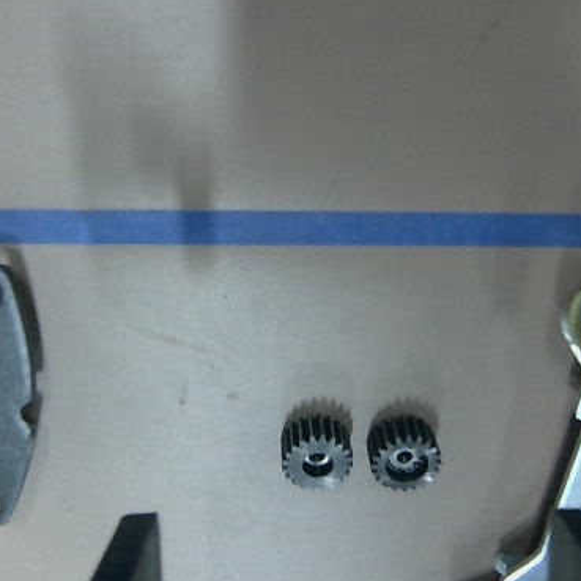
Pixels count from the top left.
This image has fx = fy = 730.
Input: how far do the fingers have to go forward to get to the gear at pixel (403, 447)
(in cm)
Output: 5.8 centimeters.
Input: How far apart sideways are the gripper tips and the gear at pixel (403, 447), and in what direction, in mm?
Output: 20 millimeters to the right.
